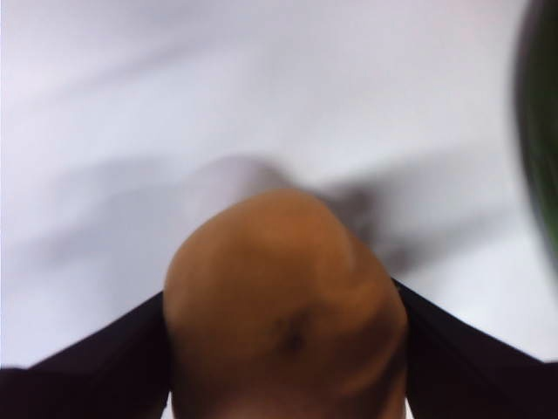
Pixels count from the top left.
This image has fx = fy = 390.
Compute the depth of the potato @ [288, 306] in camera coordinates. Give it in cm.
8.3
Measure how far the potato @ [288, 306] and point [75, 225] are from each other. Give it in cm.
10.7
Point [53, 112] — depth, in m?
0.144
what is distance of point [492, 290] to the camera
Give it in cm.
16.6
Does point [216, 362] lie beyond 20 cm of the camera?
no
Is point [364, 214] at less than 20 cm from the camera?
yes
